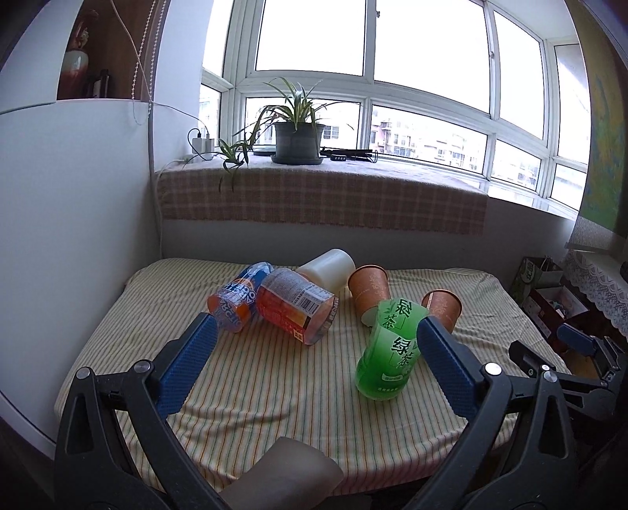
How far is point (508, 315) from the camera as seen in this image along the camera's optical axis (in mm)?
372

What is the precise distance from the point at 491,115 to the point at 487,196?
3.669ft

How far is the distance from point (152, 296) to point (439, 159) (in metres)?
1.536

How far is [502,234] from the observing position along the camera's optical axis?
618mm

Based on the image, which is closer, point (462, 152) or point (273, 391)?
point (273, 391)

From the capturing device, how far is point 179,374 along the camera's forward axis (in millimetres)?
66

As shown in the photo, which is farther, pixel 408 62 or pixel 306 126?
pixel 408 62

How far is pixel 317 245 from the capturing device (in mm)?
613

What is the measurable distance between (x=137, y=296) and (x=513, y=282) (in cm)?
116.9

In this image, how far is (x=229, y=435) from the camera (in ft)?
0.617

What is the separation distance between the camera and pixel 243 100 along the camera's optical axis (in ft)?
3.543

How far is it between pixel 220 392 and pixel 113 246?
1.356 ft

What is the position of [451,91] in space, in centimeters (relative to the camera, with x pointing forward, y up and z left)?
(107.4, 97.0, -84.0)

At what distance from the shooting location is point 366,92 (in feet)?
3.488

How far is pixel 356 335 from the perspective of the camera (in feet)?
1.144

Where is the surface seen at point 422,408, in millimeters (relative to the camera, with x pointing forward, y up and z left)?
(228, -195, -132)

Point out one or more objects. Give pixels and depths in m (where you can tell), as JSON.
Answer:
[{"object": "orange-and-blue bottle", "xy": [236, 300], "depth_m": 0.317}, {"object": "green bottle", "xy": [391, 347], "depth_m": 0.207}, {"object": "white wall", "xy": [75, 235]}, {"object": "clear orange-labelled bottle", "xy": [298, 308]}, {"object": "white tumbler", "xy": [328, 269], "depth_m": 0.394}]
